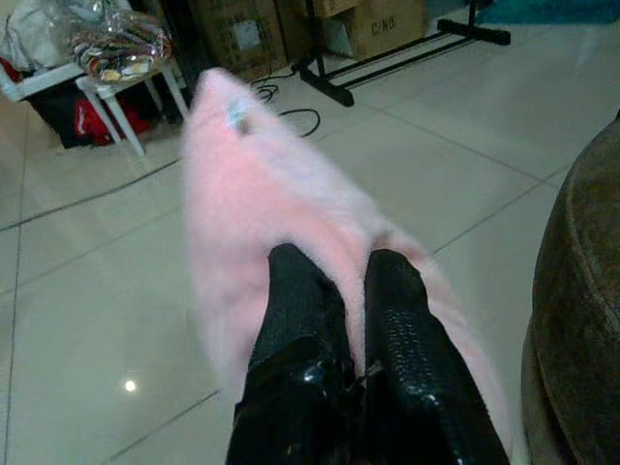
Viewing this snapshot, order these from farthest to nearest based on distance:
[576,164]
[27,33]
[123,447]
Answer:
1. [27,33]
2. [123,447]
3. [576,164]

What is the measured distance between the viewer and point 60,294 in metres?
0.908

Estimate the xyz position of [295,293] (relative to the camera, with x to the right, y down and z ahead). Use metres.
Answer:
(-0.003, 0.011, 0.070)

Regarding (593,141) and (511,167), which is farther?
(511,167)

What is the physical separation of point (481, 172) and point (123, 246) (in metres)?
0.881

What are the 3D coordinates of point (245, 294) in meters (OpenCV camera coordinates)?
(-0.019, 0.018, 0.110)

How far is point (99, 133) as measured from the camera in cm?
139.6

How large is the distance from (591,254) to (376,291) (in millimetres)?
254

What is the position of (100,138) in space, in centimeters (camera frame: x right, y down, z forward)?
(-76.7, -32.7, 141.8)

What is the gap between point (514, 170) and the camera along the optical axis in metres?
0.886

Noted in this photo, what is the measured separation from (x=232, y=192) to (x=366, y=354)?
7.9 cm

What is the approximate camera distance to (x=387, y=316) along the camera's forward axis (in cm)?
6.6

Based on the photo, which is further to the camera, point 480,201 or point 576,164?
point 480,201

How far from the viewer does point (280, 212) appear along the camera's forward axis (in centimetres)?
10.5

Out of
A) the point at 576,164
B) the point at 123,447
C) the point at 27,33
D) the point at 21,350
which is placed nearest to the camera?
the point at 576,164

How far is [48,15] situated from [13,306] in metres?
1.026

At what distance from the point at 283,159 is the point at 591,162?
1.048 ft

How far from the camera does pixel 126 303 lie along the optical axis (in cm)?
84.6

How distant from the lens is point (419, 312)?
6.7 centimetres

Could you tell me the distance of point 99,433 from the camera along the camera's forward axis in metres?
0.653

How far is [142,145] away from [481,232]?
1.140m

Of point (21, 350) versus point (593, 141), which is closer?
point (593, 141)

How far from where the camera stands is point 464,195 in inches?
34.04
